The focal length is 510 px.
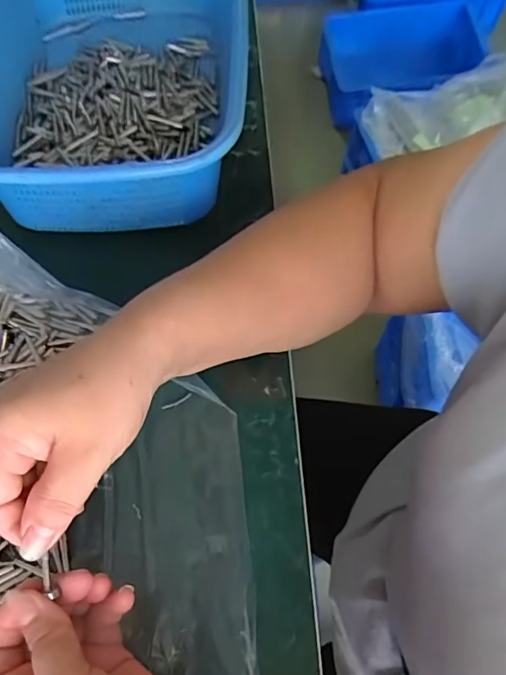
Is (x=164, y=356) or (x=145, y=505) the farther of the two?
(x=145, y=505)

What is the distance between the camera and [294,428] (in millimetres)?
344

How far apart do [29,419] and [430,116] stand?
1.300m

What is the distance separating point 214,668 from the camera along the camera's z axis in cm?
24.6

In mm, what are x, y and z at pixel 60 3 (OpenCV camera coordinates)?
(-188, -295, 565)

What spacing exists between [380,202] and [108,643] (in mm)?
303

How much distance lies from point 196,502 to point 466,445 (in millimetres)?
157

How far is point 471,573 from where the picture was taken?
9.27 inches

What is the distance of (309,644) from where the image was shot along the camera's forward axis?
266 mm

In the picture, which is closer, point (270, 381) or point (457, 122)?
point (270, 381)

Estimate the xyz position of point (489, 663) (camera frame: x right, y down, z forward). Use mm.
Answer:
(103, 143, 205)

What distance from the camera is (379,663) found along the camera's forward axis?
0.359 m

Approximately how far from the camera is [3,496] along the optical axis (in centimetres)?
22.3

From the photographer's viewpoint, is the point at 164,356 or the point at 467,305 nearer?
the point at 164,356

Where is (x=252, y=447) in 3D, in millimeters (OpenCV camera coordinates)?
(-1, 77, 335)

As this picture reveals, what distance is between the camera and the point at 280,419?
346 millimetres

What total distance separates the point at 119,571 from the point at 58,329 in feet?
0.604

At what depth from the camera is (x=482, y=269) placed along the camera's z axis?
12.03 inches

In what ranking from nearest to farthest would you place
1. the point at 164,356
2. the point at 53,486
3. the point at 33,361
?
1. the point at 53,486
2. the point at 164,356
3. the point at 33,361

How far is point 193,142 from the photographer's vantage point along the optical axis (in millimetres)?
476

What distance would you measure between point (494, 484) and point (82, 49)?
521 millimetres

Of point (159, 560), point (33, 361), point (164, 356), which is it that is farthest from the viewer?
point (33, 361)

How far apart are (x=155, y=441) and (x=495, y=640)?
0.715 feet
